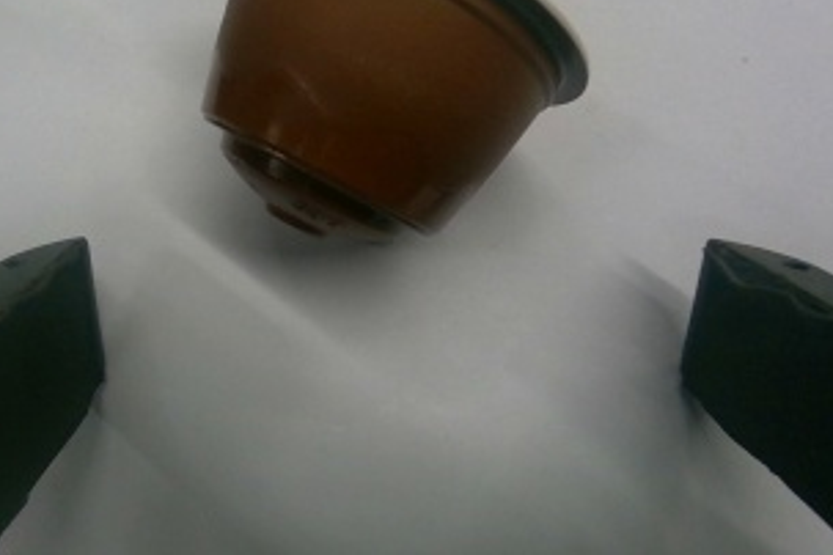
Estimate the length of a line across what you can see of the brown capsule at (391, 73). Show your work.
Actual size ~ 4.9 cm
Endpoints: (218, 48), (572, 100)
Apparent size = sqrt((572 - 218)**2 + (100 - 48)**2) = 358 px
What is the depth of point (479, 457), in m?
0.093
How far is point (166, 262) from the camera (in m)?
0.101
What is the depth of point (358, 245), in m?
0.103
